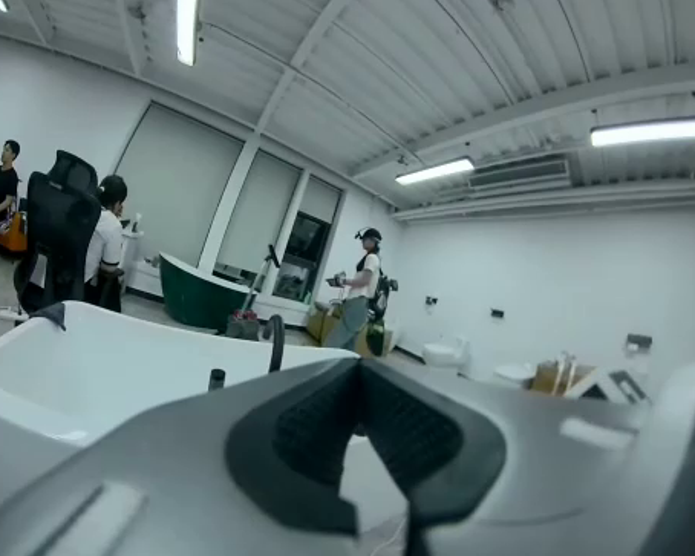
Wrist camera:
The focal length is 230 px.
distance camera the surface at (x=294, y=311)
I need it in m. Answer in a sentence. The surface at (x=294, y=311) is at a depth of 3.56m.
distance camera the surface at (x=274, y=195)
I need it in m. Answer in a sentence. The surface at (x=274, y=195) is at a depth of 3.21m.
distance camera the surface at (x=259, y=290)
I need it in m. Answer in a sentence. The surface at (x=259, y=290) is at a depth of 3.27m.
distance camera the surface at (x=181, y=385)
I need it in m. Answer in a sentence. The surface at (x=181, y=385) is at a depth of 0.54m.
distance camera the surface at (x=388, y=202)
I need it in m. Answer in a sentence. The surface at (x=388, y=202) is at a depth of 4.26m.
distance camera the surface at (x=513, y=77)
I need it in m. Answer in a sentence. The surface at (x=513, y=77) is at a depth of 1.16m.
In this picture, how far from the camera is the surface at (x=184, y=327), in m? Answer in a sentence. The camera sees the surface at (x=184, y=327) at a depth of 2.21m.
